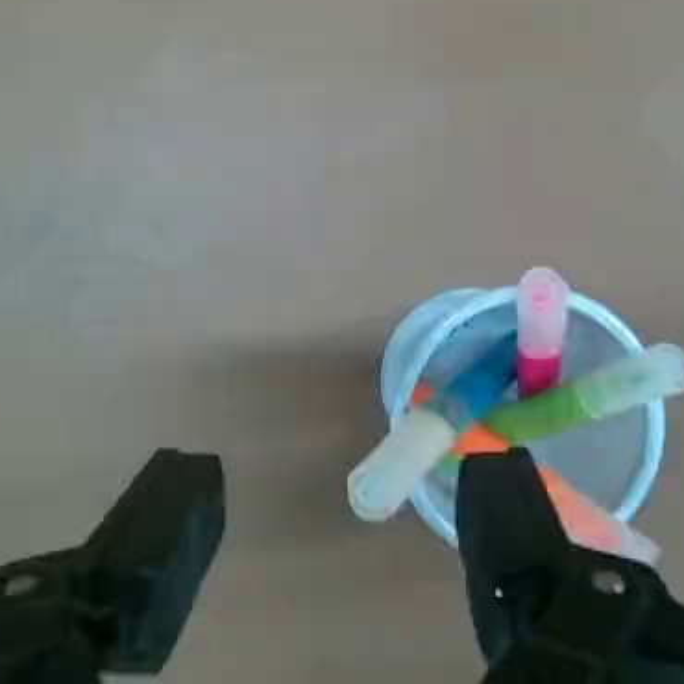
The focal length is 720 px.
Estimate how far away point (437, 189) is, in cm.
32.5
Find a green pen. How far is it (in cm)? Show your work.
Position in the image: (646, 378)
Edges: (580, 377), (594, 419)
Span in pixels = sqrt((594 - 580)**2 + (419 - 377)**2) = 44 px
Physical span ~ 1.4 cm
Depth = focal length * physical span / span in pixels = 720 * 1.4 / 44 = 22.9 cm
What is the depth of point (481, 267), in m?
0.326
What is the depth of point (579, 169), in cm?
33.2
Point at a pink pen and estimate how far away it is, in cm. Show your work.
Position in the image: (542, 294)
Edges: (518, 331), (564, 331)
Span in pixels = 564 - 518 = 46 px
Physical span ~ 1.4 cm
Depth = focal length * physical span / span in pixels = 720 * 1.4 / 46 = 21.9 cm
